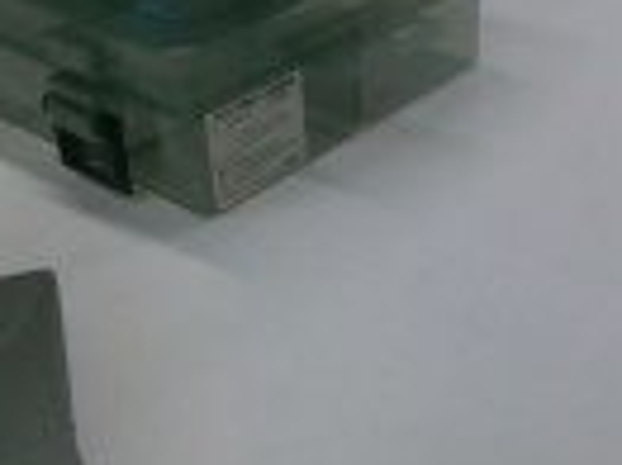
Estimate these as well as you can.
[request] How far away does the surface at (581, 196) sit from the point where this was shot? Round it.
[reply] 28 cm
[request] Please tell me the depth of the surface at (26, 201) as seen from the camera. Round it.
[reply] 30 cm
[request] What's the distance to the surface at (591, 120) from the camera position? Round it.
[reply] 31 cm
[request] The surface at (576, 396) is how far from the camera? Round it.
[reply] 21 cm
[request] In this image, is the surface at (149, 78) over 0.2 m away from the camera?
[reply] yes
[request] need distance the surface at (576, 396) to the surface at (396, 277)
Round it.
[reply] 6 cm
